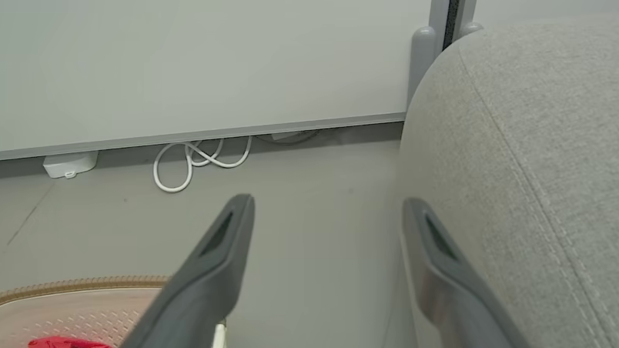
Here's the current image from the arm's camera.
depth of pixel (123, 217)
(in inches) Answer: 27.1
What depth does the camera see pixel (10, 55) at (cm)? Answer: 62.0
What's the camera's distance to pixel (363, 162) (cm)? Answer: 73.6
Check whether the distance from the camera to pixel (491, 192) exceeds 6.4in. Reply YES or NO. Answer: YES
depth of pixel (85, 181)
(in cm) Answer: 77.5
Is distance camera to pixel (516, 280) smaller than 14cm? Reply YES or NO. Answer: NO
